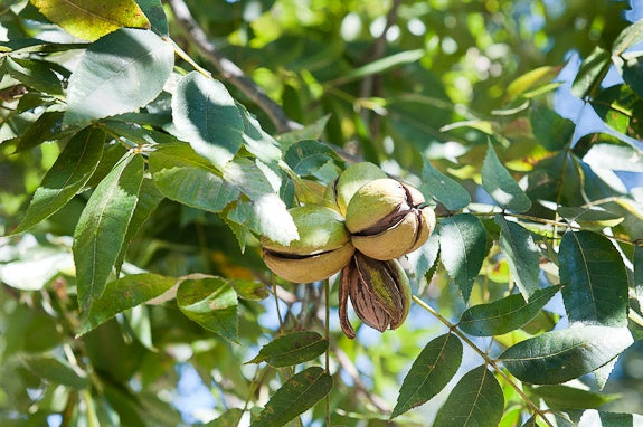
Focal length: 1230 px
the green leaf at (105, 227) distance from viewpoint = 596 mm
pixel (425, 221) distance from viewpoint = 633 mm
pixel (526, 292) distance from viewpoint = 635 mm
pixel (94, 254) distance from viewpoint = 590 mm
